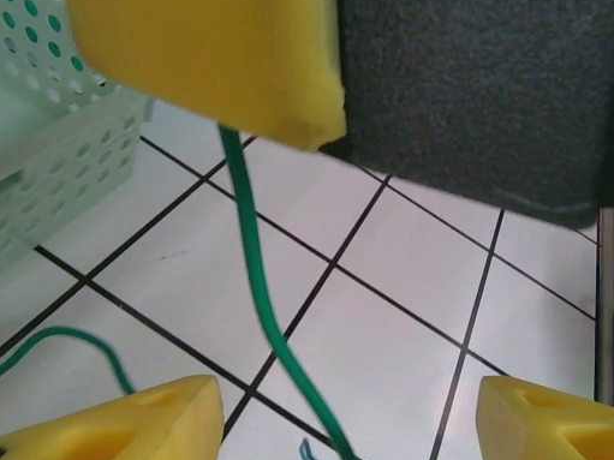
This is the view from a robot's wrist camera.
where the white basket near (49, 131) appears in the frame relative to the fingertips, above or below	above
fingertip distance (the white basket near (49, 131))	16 cm
